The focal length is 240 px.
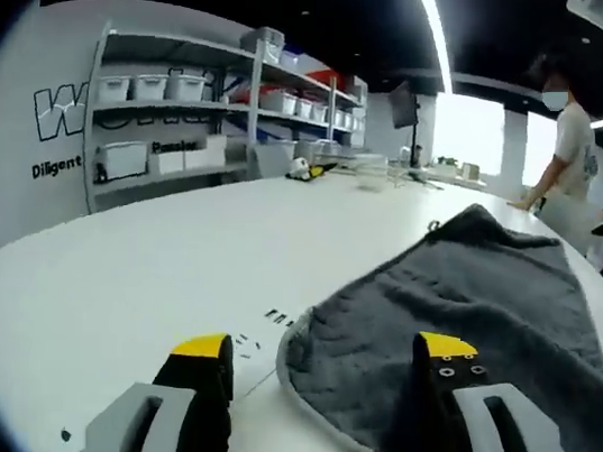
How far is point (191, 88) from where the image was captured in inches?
61.63

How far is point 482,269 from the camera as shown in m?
0.242

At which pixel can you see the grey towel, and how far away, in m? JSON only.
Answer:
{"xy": [468, 300], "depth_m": 0.177}

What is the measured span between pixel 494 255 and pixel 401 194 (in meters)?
0.544

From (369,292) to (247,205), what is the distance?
1.285ft

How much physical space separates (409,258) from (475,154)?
6142 millimetres

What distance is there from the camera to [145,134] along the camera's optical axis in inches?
70.42

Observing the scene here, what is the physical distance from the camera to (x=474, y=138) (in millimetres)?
4430

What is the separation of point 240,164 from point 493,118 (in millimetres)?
5936

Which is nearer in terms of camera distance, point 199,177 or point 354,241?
point 354,241

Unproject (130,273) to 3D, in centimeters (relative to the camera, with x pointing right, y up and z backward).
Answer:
(-20.8, -5.4, -23.0)

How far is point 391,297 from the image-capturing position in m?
0.205

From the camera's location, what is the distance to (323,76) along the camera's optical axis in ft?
12.635

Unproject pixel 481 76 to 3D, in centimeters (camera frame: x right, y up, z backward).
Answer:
(364.2, 321.1, -316.2)

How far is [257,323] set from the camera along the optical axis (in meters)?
0.182

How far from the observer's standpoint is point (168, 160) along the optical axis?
5.290ft

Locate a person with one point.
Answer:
(567, 144)

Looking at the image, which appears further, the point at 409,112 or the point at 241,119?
the point at 241,119

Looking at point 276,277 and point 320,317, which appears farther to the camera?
point 276,277

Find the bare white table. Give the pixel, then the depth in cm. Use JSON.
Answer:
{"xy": [126, 266], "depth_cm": 24.4}
